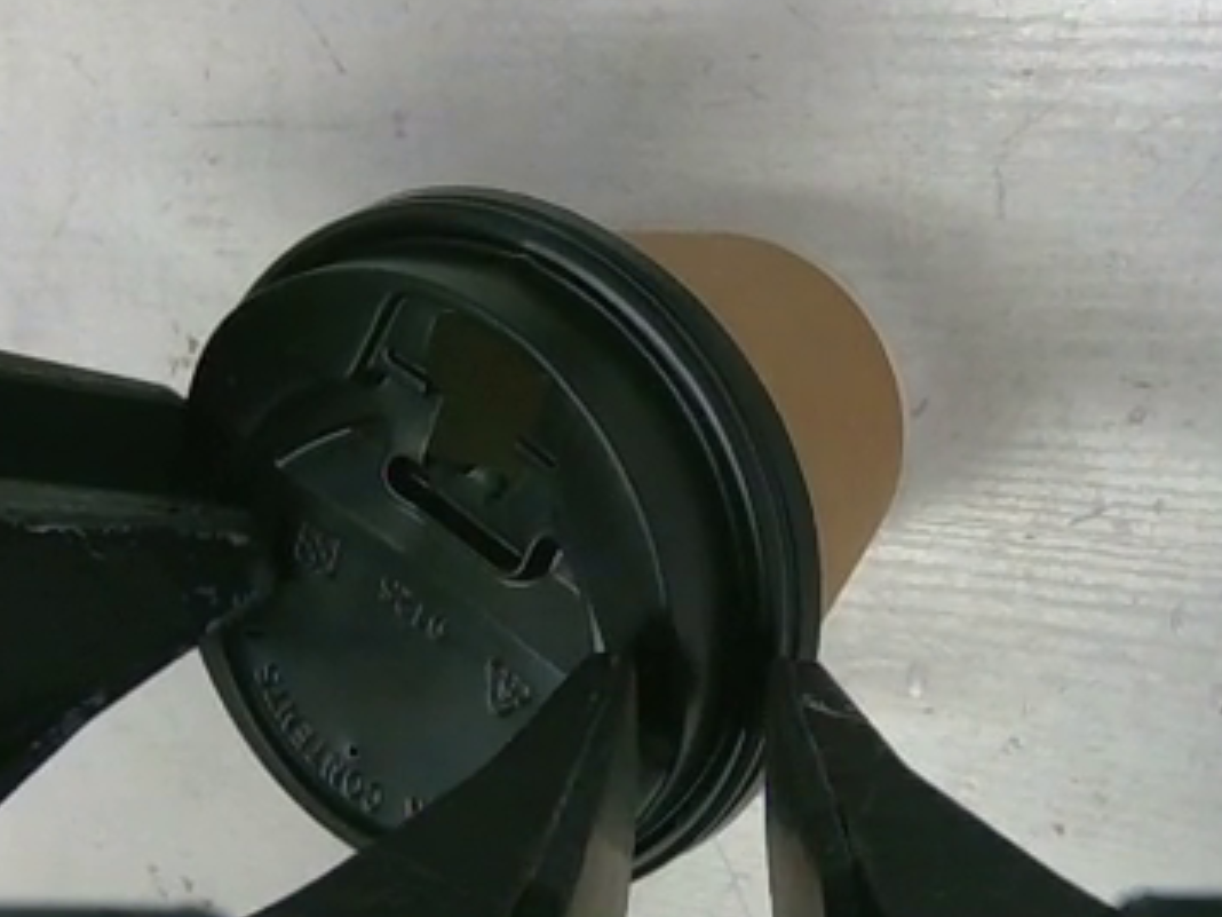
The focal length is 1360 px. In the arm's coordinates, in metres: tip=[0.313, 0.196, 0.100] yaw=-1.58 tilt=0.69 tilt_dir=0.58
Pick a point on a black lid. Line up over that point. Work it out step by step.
Black lid: pixel (520, 468)
Where the gripper would land: (699, 685)
Offset right in the picture ≈ -0.021 m
Offset up in the picture ≈ 0.023 m
Picture right, in the arm's axes = (cos(yaw), sin(yaw)) = (cos(-1.58), sin(-1.58)) = (-0.009, -1.000)
Picture up, in the arm's axes = (-sin(yaw), cos(yaw)) = (1.000, -0.009)
Move = offset right * picture right + offset up * picture up = -0.021 * (-0.009, -1.000) + 0.023 * (1.000, -0.009) = (0.023, 0.021) m
Target = tip + move = (0.313, 0.196) + (0.023, 0.021) = (0.336, 0.217) m
Length of the move = sqrt(0.023^2 + 0.021^2) = 0.031 m
Lined up before the move (within 0.02 m)? 0.031 >= 0.02, so no
